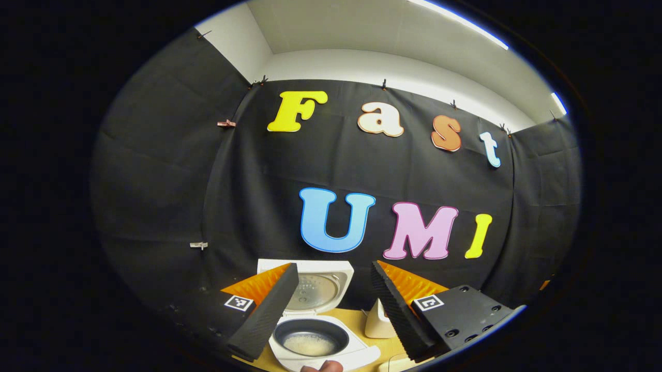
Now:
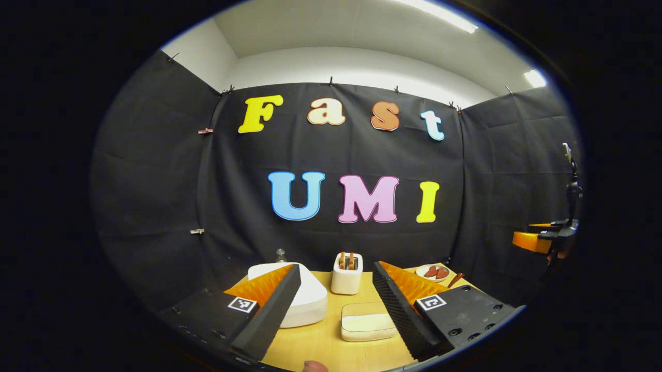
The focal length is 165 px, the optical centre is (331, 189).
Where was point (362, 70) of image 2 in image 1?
[414, 78]
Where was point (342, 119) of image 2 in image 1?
[400, 130]
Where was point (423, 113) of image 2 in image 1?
[481, 135]
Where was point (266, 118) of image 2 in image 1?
[304, 116]
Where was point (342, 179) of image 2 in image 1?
[396, 206]
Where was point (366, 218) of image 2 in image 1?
[416, 254]
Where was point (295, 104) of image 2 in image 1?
[342, 104]
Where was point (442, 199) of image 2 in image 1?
[491, 233]
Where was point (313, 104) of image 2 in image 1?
[365, 107]
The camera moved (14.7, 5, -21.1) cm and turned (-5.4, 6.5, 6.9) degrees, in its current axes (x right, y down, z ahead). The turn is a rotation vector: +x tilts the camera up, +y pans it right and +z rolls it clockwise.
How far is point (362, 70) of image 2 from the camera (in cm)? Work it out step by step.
Match in image 1: (414, 78)
Lens distortion: too large to triangulate
Depth ≈ 102.8 cm
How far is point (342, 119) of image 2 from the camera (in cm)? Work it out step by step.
Match in image 1: (400, 130)
Lens distortion: too large to triangulate
Depth ≈ 96.5 cm
